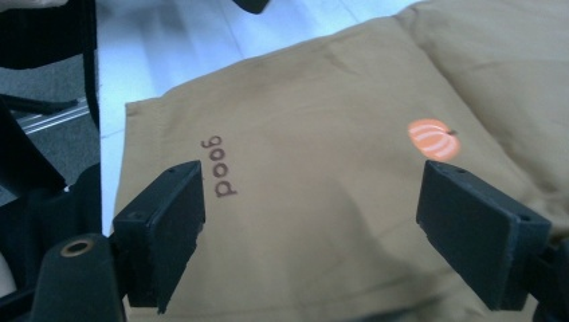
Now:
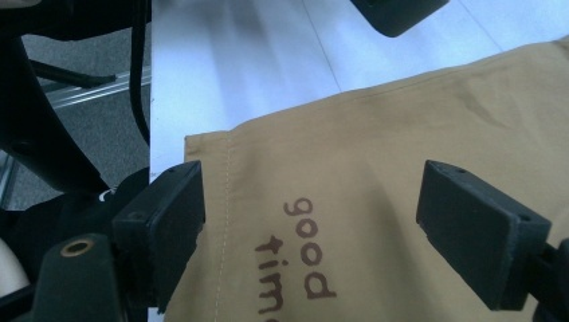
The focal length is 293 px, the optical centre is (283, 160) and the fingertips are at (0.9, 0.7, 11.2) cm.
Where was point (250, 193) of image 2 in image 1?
[177, 138]
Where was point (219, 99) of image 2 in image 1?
[150, 76]
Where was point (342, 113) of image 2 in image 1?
[243, 75]
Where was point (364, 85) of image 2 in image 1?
[258, 53]
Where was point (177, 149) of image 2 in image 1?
[121, 117]
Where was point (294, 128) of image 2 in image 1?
[206, 88]
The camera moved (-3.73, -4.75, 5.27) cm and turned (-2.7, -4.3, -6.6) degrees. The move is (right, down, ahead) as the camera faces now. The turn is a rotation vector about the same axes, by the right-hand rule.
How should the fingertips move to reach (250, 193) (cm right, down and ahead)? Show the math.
Same point in image 1: (177, 138)
Lens distortion: small
With the camera's turn undone = (177, 138) rotated by (2.7, 4.3, 6.6) degrees = (205, 114)
Disparity in y = 114 - 193 = -79 px
Pixels from centre = 114 - 160 = -46 px
Depth = (focal length * move down - pixels from centre * move ahead) / disparity = (293 * (-4.75) - (-46) * 5.27) / (-79) = (-1391.75 - (-242.42)) / (-79) = -1149.33 / (-79) = 14.5 cm
Right of the camera = (x - centre x) * depth / focal length = (250 - 283) * 14.5 / 293 = -1.6 cm
Down from the camera = (y - centre y) * depth / focal length = (193 - 160) * 14.5 / 293 = 1.6 cm
From the fingertips = (right, down, depth) - fingertips = (-1.6, 1.6, 14.5) - (0.9, 0.7, 11.2) = (-2.5, 0.9, 3.3) cm
If I closed now, would that point be between the fingertips? no
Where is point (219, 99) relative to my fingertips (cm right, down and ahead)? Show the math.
Same point in image 1: (150, 76)
Lens distortion: small
With the camera's turn undone = (150, 76) rotated by (2.7, 4.3, 6.6) degrees = (185, 50)
Disparity in y = 50 - 99 = -49 px
Pixels from centre = 50 - 160 = -110 px
Depth = (focal length * move down - pixels from centre * move ahead) / disparity = (293 * (-4.75) - (-110) * 5.27) / (-49) = (-1391.75 - (-579.7)) / (-49) = -812.05 / (-49) = 16.6 cm
Right of the camera = (x - centre x) * depth / focal length = (219 - 283) * 16.6 / 293 = -3.6 cm
Down from the camera = (y - centre y) * depth / focal length = (99 - 160) * 16.6 / 293 = -3.5 cm
From the fingertips = (right, down, depth) - fingertips = (-3.6, -3.5, 16.6) - (0.9, 0.7, 11.2) = (-4.5, -4.2, 5.4) cm
If I closed now, would that point be between the fingertips? no
